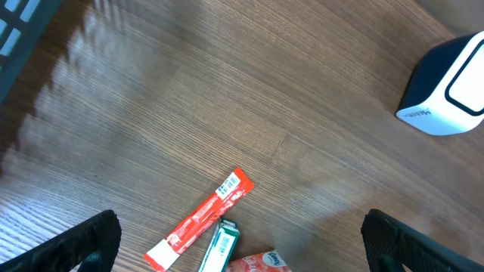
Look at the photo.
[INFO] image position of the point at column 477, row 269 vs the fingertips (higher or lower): Lower.
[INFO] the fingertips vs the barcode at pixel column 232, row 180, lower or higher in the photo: Lower.
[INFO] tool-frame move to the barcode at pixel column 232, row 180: 1.2 cm to the left, 11.5 cm down, 18.4 cm forward.
